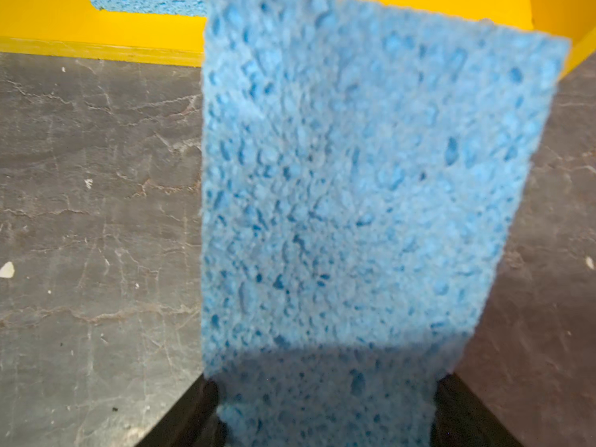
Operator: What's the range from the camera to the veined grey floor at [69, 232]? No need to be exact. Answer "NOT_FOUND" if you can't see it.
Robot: Around 7 in.
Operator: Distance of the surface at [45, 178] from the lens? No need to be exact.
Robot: Around 7 in.
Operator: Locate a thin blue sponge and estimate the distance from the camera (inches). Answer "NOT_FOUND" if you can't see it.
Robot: [359, 191], 2 in
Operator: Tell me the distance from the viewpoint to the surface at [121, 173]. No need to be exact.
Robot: Around 7 in.
